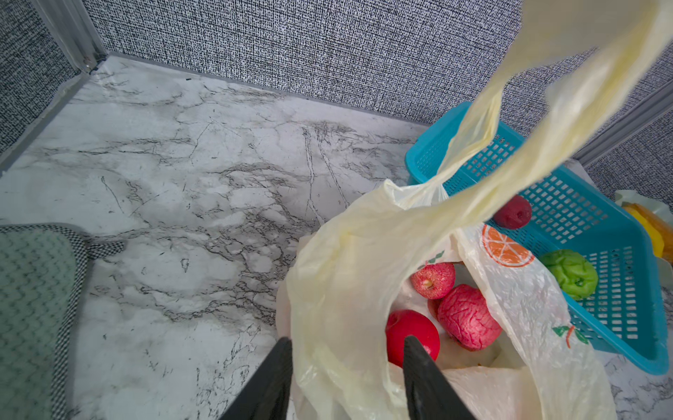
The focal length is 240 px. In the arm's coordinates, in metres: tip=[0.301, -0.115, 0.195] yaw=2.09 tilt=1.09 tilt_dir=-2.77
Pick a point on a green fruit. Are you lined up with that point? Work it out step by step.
Green fruit: pixel (570, 273)
Where the gripper would land if lowered vertically: (294, 370)
Gap right in the image: about 0.397 m
Gap up in the image: about 0.121 m
Image right, in the arm's axes = (cos(yaw), sin(yaw)) = (cos(2.09), sin(2.09)) = (-0.496, 0.868)
Image up, in the arm's axes = (-sin(yaw), cos(yaw)) = (-0.868, -0.496)
Move = gap right * image right + gap up * image up = 0.397 * (-0.496, 0.868) + 0.121 * (-0.868, -0.496) = (-0.302, 0.285) m
Target = tip + move = (0.301, -0.115) + (-0.302, 0.285) = (-0.001, 0.170) m
Length of the move = sqrt((-0.302)^2 + 0.285^2) = 0.415 m
Lined up (within 0.02 m)? 0.415 >= 0.02, so no
